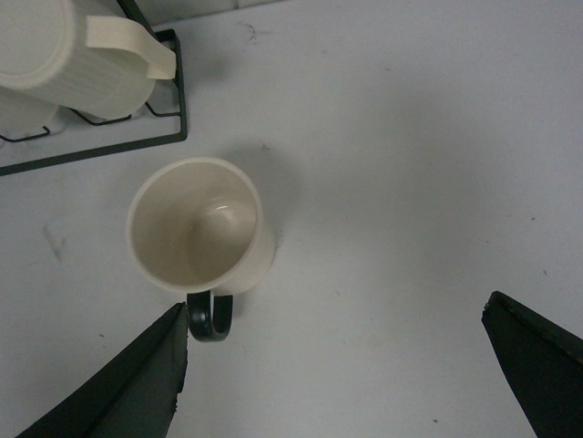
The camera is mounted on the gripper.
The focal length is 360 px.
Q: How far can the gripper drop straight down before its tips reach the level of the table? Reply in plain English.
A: The tips are 20.0 centimeters up.
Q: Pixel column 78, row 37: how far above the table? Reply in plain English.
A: Its height is 14.8 centimeters.
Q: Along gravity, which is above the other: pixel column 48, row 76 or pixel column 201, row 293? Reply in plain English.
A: It's pixel column 48, row 76.
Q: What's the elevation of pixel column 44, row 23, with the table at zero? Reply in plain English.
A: It's 15.4 centimeters up.
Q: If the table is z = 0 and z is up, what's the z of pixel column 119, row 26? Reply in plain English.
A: Its height is 14.4 centimeters.
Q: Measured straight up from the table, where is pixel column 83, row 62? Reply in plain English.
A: Its height is 13.5 centimeters.
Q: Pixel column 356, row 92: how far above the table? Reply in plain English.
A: Its height is 0.0 centimeters.
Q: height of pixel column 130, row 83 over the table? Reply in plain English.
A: Its height is 9.2 centimeters.
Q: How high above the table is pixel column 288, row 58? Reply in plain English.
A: It's 0.0 centimeters up.
